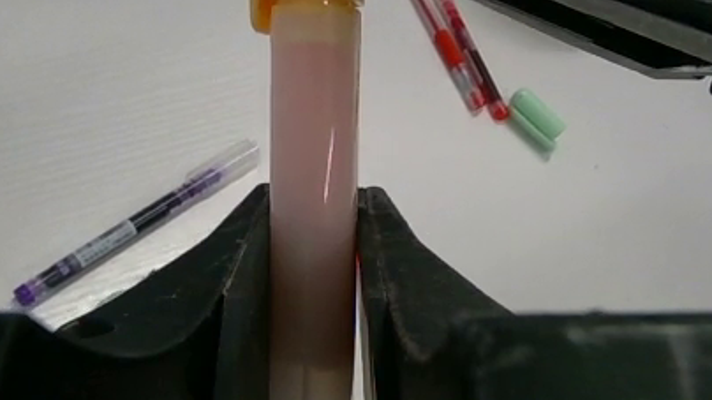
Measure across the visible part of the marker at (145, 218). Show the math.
True span ≈ 14.0 cm
Edge pixels: (14, 301), (257, 148)
Span in pixels = sqrt((257 - 14)^2 + (301 - 148)^2) = 287 px
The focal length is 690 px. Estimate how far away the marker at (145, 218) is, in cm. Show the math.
Distance from the camera = focal length * true span / span in pixels = 690 * 14.0 / 287 = 33.7 cm
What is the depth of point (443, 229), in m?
0.391
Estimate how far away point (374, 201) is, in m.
0.128
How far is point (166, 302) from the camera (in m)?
0.083
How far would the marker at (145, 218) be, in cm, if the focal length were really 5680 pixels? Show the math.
Distance from the camera = focal length * true span / span in pixels = 5680 * 14.0 / 287 = 277.1 cm
